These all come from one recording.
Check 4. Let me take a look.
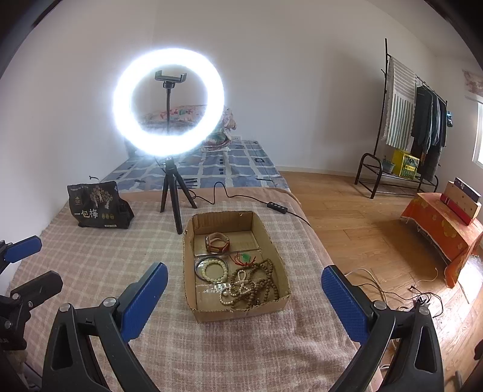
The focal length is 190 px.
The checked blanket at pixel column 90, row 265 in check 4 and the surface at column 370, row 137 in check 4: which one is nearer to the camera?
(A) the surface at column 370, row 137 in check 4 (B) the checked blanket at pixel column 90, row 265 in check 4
B
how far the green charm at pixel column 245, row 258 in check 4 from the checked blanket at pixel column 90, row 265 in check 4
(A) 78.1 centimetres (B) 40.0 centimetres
B
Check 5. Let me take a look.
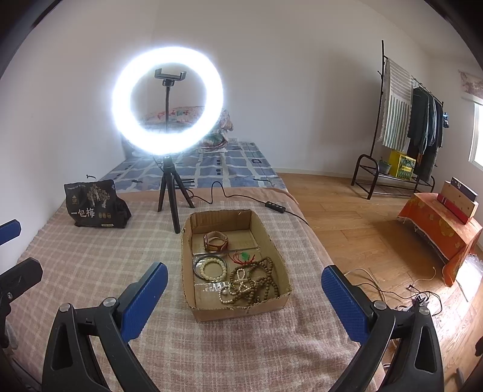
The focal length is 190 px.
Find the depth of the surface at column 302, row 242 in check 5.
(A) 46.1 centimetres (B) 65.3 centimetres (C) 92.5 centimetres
A
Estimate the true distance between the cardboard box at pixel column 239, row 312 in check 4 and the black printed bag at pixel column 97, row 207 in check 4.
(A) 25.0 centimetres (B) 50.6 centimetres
B
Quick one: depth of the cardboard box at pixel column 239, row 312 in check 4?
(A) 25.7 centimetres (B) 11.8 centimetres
A
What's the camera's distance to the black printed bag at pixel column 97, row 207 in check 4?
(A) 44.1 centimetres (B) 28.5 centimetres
A
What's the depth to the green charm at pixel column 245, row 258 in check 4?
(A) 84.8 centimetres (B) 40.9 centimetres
B
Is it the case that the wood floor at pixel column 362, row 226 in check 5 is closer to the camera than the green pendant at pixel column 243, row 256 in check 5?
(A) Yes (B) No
B
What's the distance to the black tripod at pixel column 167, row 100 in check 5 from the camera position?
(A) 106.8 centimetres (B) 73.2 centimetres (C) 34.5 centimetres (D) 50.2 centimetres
C
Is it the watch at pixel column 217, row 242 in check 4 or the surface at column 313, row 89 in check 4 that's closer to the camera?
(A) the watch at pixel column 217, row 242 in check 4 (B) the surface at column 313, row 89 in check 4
A
